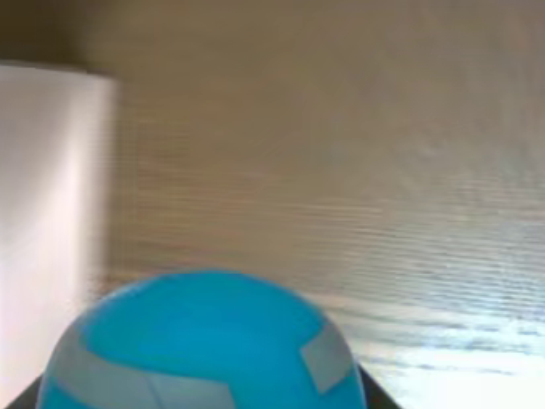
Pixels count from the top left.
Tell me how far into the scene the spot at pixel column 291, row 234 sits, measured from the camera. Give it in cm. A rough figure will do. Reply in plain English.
Seen from the camera, the spot at pixel column 291, row 234 lies at a depth of 22 cm.

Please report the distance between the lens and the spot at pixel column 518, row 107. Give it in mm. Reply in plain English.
Relative to the camera, the spot at pixel column 518, row 107 sits at a depth of 211 mm.

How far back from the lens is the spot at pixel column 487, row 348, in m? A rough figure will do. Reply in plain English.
In this image, the depth of the spot at pixel column 487, row 348 is roughly 0.23 m.

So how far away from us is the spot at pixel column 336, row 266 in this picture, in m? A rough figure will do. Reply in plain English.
The distance between the lens and the spot at pixel column 336, row 266 is 0.23 m.

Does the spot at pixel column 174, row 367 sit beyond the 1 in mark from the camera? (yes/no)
Yes.

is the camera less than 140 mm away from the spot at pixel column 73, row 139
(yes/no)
No.

